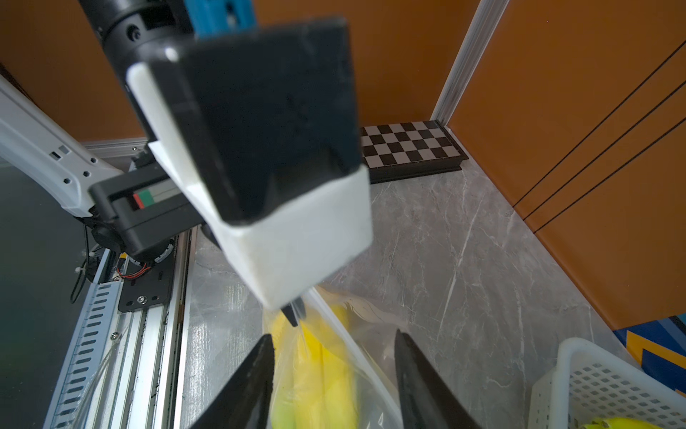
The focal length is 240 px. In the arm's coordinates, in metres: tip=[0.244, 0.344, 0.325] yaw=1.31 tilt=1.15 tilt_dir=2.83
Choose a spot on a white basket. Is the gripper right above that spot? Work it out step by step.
White basket: at (593, 374)
Going straight down, the gripper lands at: (314, 398)
Error right in the picture ~ 0.363 m
Error up in the picture ~ 0.024 m
Picture right, in the arm's axes = (cos(yaw), sin(yaw)) = (cos(1.31), sin(1.31)) = (0.258, 0.966)
Picture up, in the arm's axes = (-sin(yaw), cos(yaw)) = (-0.966, 0.258)
Move = error right * picture right + error up * picture up = 0.363 * (0.258, 0.966) + 0.024 * (-0.966, 0.258) = (0.070, 0.357) m
Target = tip + move = (0.244, 0.344) + (0.070, 0.357) = (0.314, 0.701) m
Length of the move = sqrt(0.070**2 + 0.357**2) = 0.364 m
Lined up (within 0.02 m)? 0.364 >= 0.02, so no
